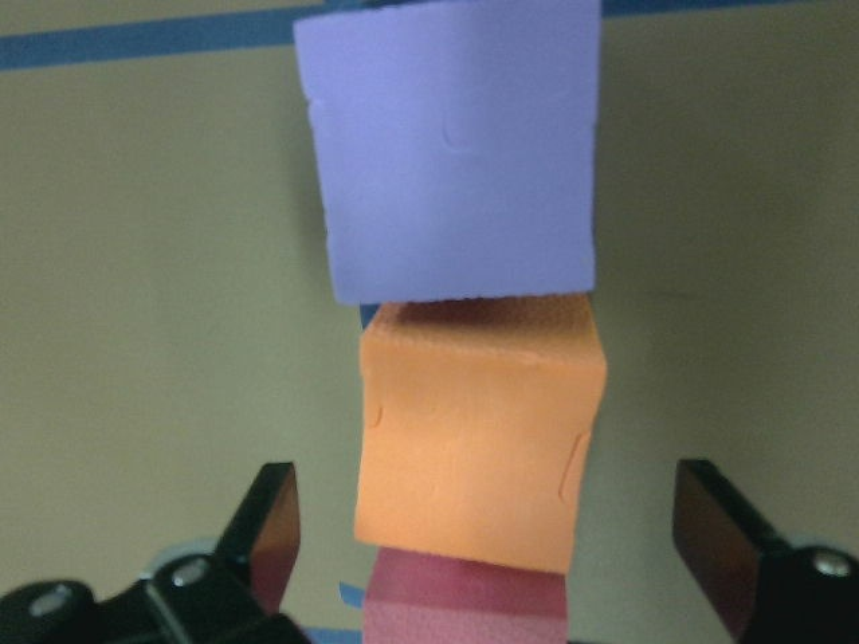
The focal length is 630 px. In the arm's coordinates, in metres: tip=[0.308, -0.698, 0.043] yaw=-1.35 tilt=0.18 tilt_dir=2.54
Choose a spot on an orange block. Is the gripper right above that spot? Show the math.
Orange block: pixel (478, 431)
Where the gripper would land: (485, 470)
Offset right in the image: about -0.002 m
Offset up in the image: about 0.012 m
Image right, in the arm's axes = (cos(yaw), sin(yaw)) = (cos(-1.35), sin(-1.35)) = (0.219, -0.976)
Image up, in the arm's axes = (-sin(yaw), cos(yaw)) = (0.976, 0.219)
Move = offset right * image right + offset up * image up = -0.002 * (0.219, -0.976) + 0.012 * (0.976, 0.219) = (0.011, 0.005) m
Goal = tip + move = (0.308, -0.698) + (0.011, 0.005) = (0.319, -0.693) m
Distance to move = sqrt(0.011^2 + 0.005^2) = 0.012 m
Lined up (within 0.02 m)? 0.012 < 0.02, so yes
